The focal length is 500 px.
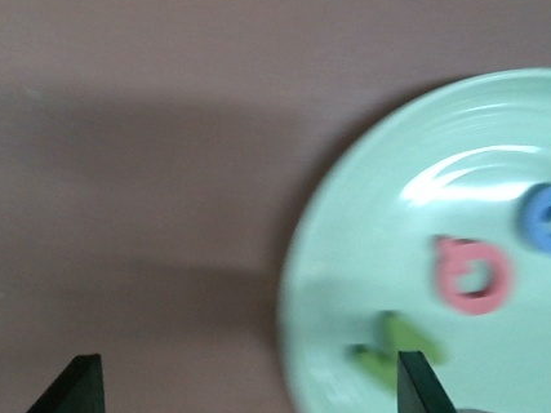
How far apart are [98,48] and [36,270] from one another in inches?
3.95

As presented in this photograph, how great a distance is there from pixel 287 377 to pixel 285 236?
0.209ft

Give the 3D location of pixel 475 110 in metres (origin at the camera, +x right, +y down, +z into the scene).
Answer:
(0.081, -0.039, 0.199)

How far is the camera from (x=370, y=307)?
218mm

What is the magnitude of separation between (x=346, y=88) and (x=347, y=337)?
10.7 cm

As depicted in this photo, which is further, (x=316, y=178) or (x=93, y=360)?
(x=316, y=178)

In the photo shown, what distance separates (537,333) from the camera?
0.723 ft

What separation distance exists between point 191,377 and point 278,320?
0.153ft

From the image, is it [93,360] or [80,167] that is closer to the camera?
[93,360]

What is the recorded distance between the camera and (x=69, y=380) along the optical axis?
0.437 ft

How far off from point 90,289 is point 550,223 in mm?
202

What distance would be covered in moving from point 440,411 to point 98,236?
15.8cm

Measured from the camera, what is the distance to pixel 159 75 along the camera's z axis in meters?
0.21

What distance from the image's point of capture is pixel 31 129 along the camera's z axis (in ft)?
0.70

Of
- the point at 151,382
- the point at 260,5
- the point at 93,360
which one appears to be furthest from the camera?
the point at 151,382

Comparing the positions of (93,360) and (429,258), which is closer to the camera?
(93,360)

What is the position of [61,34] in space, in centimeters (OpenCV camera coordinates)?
(-9.1, -7.3, 20.9)

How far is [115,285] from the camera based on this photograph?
0.22 meters

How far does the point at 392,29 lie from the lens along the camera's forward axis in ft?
0.68

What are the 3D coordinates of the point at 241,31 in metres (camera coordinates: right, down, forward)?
(-0.014, -0.074, 0.209)

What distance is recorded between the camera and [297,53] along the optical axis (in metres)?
0.21

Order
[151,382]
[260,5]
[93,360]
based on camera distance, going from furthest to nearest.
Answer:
[151,382]
[260,5]
[93,360]

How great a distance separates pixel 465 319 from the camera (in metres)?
0.22
